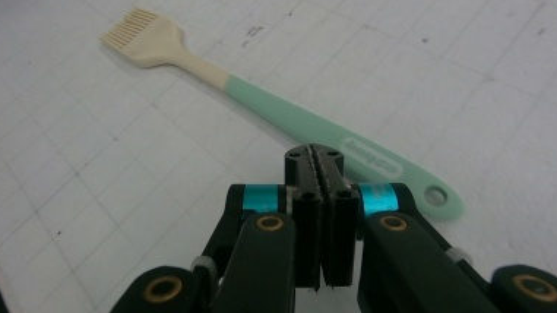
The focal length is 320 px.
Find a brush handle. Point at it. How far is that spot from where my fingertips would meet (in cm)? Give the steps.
Where the fingertips would meet: pixel (302, 179), depth ≈ 11.2 cm
Brush handle: pixel (373, 164), depth ≈ 11.7 cm
Ahead = object depth - fingertip depth = 11.7 - 11.2 = 0.5 cm
Right of the fingertips ≈ 2.7 cm
Down from the fingertips ≈ -0.5 cm
Distance = sqrt(ahead^2 + right^2 + down^2) = sqrt(0.5^2 + 2.7^2 + (-0.5)^2) = 2.8 cm
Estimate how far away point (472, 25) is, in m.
0.140
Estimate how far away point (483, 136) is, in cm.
11.7
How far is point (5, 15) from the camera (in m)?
0.230
